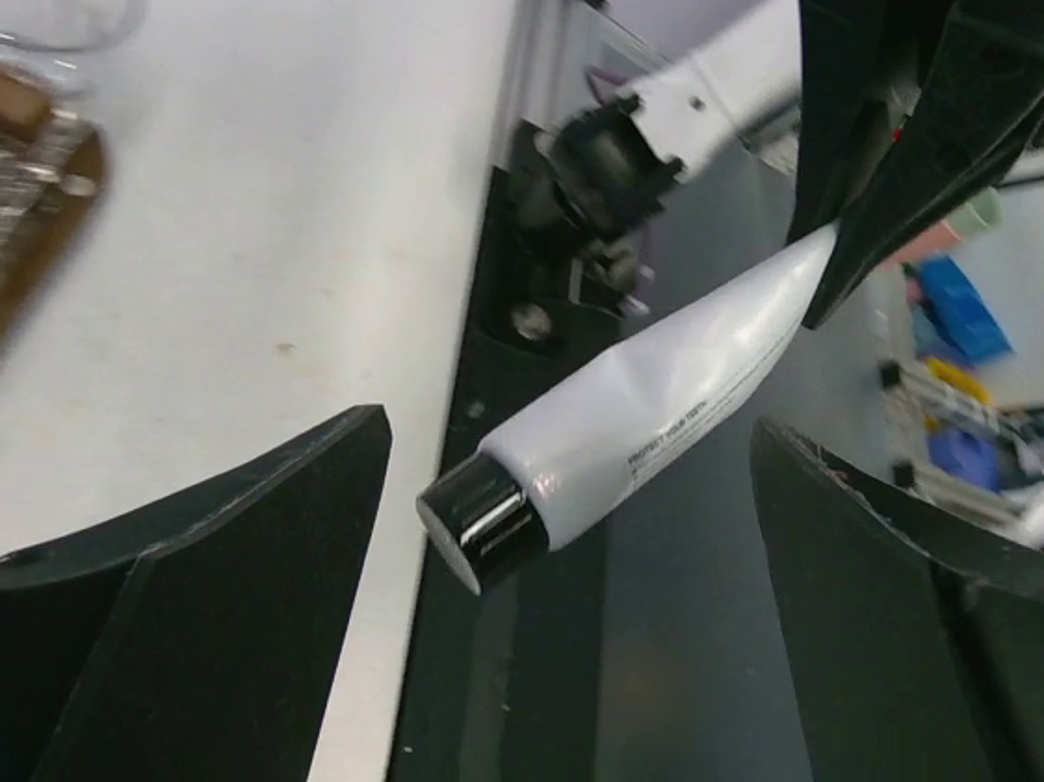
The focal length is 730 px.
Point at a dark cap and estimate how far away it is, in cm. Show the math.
Position in the image: (485, 526)
Opposite edges: (449, 472), (514, 572)
Size in the image = sqrt((514 - 449)**2 + (572 - 472)**2) = 119 px
True size ~ 2.4 cm
Distance = focal length * true size / size in the image = 730 * 2.4 / 119 = 14.7 cm
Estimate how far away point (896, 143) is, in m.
0.174
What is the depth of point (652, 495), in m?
0.558
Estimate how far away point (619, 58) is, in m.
0.724
